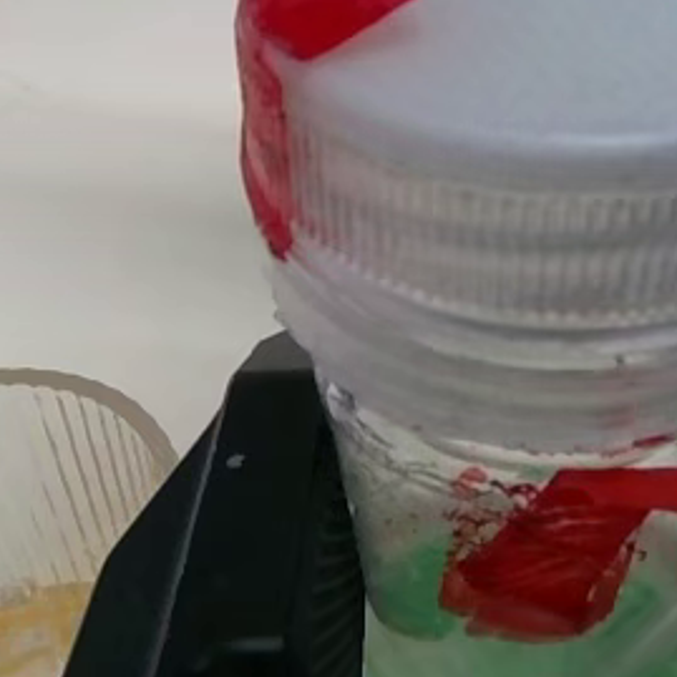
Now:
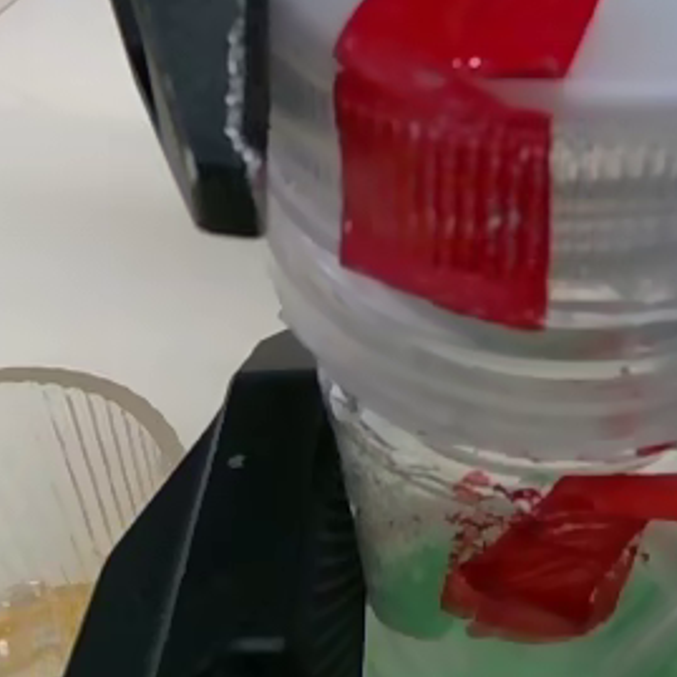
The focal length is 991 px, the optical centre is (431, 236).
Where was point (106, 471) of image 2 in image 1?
[98, 473]
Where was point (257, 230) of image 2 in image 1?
moved
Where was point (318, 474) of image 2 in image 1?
on the gripper
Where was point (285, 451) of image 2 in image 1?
on the gripper
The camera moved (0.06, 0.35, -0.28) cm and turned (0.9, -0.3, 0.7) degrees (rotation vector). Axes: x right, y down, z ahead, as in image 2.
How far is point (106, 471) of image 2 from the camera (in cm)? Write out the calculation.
Same point in image 1: (98, 473)
Lens distortion: small
Corrected for the turn = (98, 473) rotated by (-0.9, 0.3, -0.7) degrees = (105, 493)
Parallax in y = 493 − 471 = 22 px
Pixels from centre = 493 − 236 = 257 px
Depth = (focal length × move down − pixels from centre × move ahead) / parallax = (991 × 0.35 − 257 × (-0.28)) / 22 = (346.85 − (-71.96)) / 22 = 418.81 / 22 = 19.0 cm
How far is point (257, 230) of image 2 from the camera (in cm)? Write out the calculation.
Same point in image 1: it moved, so can't triangulate
Estimated depth ≈ 5.5 cm
